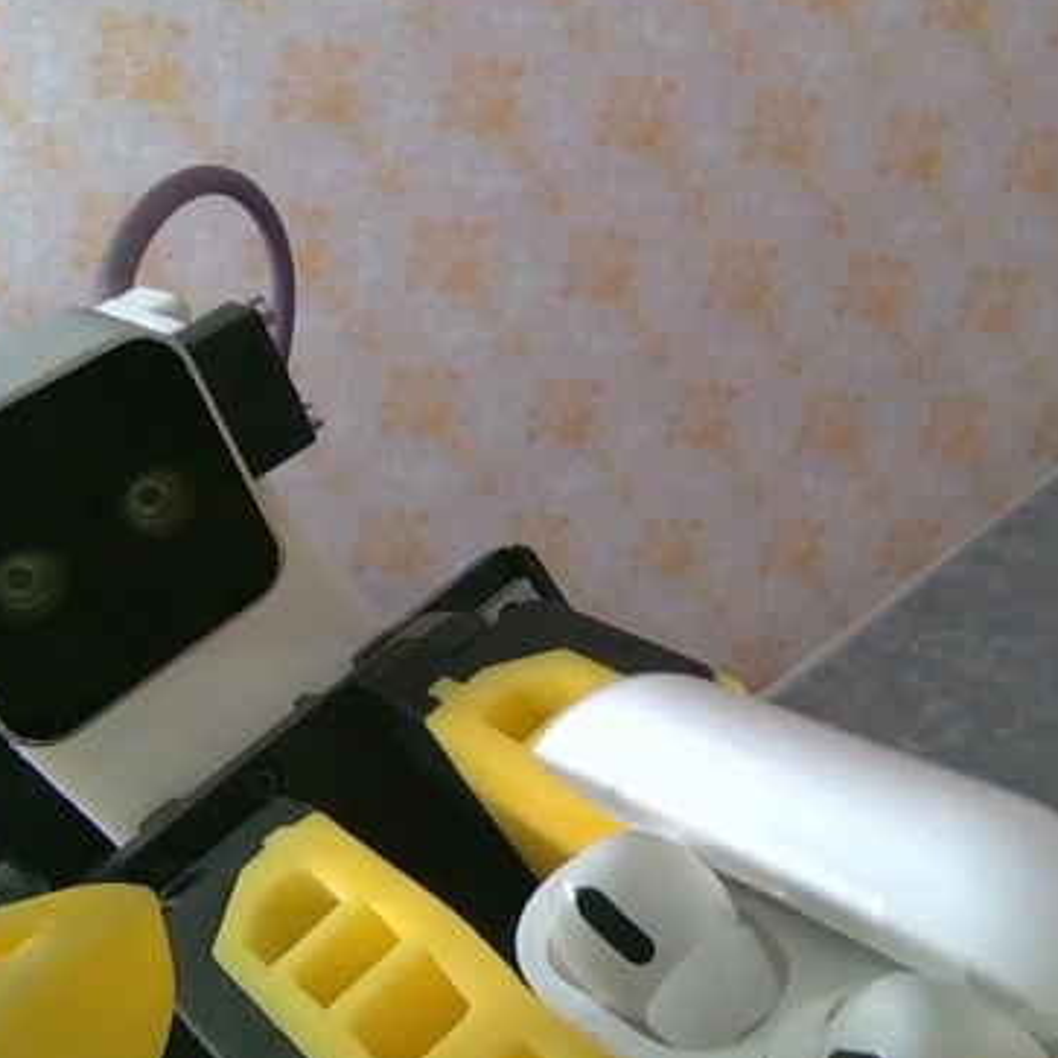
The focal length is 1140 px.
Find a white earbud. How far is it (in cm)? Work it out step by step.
Position in the image: (651, 934)
Opposite edges: (577, 860), (748, 1031)
Span in the image = sqrt((748 - 577)^2 + (1031 - 860)^2) = 242 px
Actual span: about 2.0 cm
Depth = focal length * actual span / span in the image = 1140 * 2.0 / 242 = 9.4 cm
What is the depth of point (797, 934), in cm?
9.1
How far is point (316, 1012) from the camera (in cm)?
11.2
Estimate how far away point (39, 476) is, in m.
0.13
